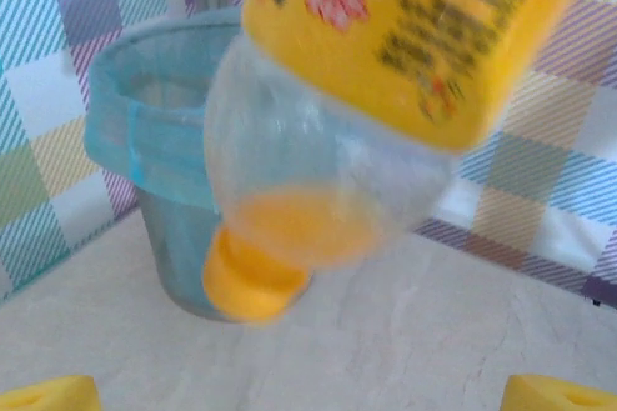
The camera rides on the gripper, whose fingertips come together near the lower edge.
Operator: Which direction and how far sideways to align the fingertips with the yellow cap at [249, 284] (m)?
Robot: Left: 0.015 m.
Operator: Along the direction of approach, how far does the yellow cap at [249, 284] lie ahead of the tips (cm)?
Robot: Around 5.5 cm.
